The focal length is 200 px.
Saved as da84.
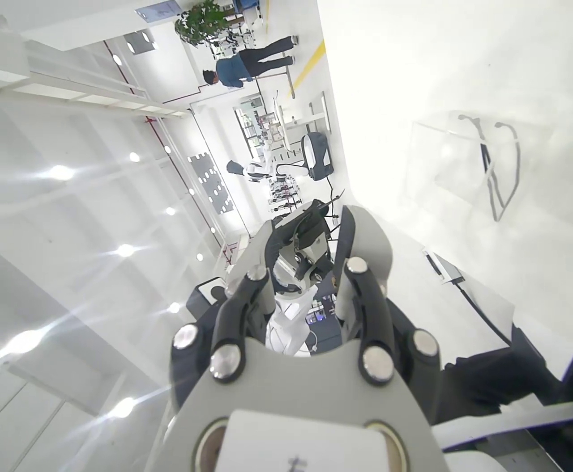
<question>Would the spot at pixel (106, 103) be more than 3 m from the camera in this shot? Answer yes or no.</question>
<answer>yes</answer>
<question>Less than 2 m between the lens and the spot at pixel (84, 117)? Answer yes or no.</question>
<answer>no</answer>
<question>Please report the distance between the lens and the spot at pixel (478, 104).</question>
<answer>In this image, the depth of the spot at pixel (478, 104) is roughly 0.2 m.</answer>
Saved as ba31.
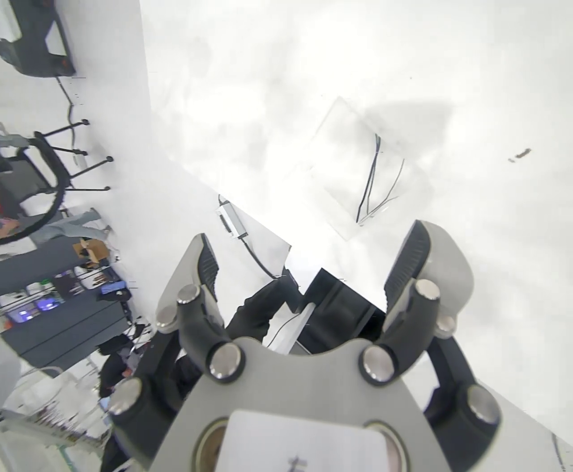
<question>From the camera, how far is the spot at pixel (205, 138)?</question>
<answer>The camera is separated from the spot at pixel (205, 138) by 0.3 m.</answer>
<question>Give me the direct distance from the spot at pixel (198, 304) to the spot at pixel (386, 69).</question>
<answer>Between the spot at pixel (198, 304) and the spot at pixel (386, 69), the distance is 0.2 m.</answer>
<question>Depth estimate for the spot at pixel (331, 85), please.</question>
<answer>From the lens, the spot at pixel (331, 85) is about 0.2 m away.</answer>
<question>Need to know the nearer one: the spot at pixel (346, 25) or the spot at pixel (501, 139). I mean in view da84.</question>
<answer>Comparing the spot at pixel (346, 25) and the spot at pixel (501, 139), the smaller distance from the camera belongs to the spot at pixel (501, 139).</answer>
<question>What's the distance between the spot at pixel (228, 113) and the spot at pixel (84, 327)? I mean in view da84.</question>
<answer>Measured point to point, the spot at pixel (228, 113) and the spot at pixel (84, 327) are 5.8 m apart.</answer>
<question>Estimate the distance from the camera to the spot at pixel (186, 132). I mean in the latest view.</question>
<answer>In camera coordinates, the spot at pixel (186, 132) has a depth of 0.3 m.</answer>
